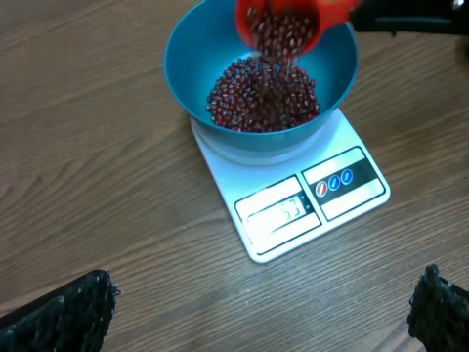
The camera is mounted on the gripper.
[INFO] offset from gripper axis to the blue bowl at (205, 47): Left by 6.3 centimetres, up by 4.9 centimetres.
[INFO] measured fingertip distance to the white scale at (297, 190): 21.6 centimetres.
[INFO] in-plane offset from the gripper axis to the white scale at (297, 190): Right by 2.8 centimetres, down by 7.5 centimetres.
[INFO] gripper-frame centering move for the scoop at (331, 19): Right by 4.4 centimetres, up by 7.4 centimetres.
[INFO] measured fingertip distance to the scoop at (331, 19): 19.6 centimetres.
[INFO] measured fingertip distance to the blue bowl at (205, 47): 28.3 centimetres.
